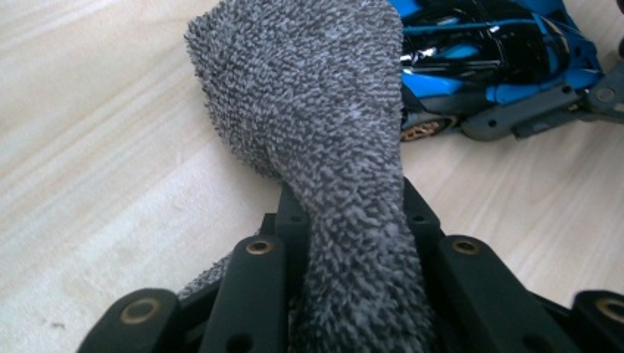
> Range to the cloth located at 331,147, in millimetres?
Approximately 80 millimetres.
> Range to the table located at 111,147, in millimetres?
Approximately 119 millimetres.
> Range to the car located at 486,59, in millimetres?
Approximately 129 millimetres.
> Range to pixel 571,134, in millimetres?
Approximately 176 millimetres.
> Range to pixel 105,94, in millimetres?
Approximately 124 millimetres.
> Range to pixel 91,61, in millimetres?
Approximately 127 millimetres.
